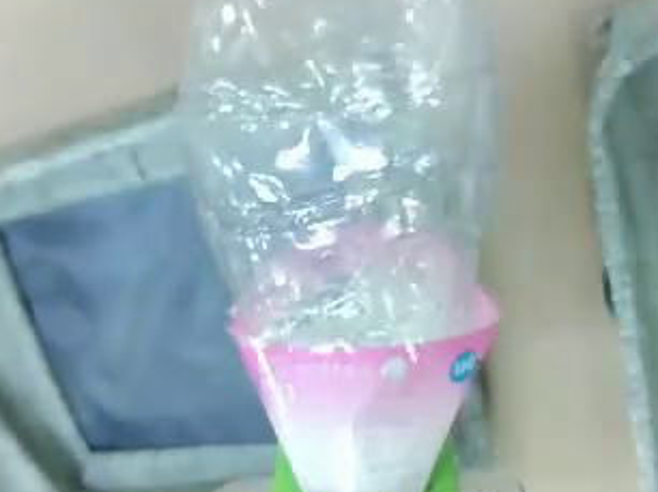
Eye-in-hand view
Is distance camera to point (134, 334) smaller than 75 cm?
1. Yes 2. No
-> 1
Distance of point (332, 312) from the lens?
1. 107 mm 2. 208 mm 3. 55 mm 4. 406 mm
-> 1
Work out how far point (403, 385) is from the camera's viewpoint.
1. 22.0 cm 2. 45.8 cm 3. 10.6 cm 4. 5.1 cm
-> 3
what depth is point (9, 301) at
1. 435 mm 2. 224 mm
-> 1
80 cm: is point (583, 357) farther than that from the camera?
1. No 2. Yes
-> 1
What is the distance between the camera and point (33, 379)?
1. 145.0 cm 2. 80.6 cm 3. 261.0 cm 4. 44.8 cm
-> 4
